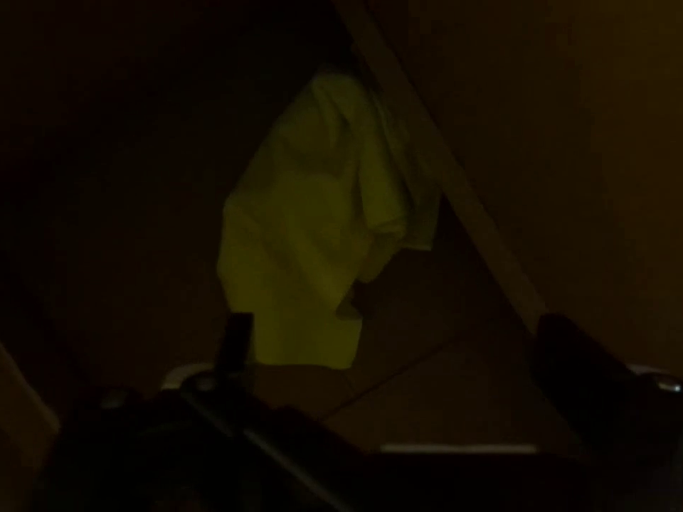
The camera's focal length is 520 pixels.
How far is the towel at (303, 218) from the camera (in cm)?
37.5
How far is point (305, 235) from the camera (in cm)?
35.9
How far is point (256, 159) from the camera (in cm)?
36.5
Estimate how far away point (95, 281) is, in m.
0.417
